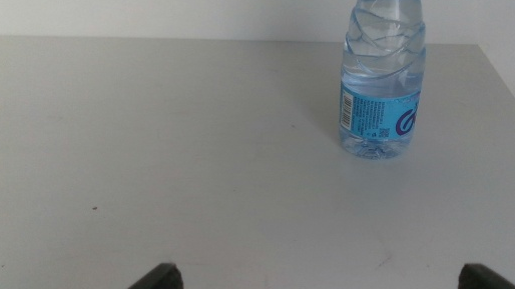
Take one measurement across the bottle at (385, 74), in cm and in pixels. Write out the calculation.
True size ≈ 6.2 cm
Edges: (342, 70), (422, 78)
Size in pixels = √((422 - 342)² + (78 - 70)²) = 80 px
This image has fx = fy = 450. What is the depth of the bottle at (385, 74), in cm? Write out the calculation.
Depth = focal length × true size / size in pixels = 450 × 6.2 / 80 = 34.9 cm
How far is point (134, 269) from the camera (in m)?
0.299
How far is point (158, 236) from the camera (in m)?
0.323
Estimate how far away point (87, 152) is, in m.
0.404
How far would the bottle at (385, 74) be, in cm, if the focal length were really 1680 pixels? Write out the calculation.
Depth = focal length × true size / size in pixels = 1680 × 6.2 / 80 = 130.2 cm
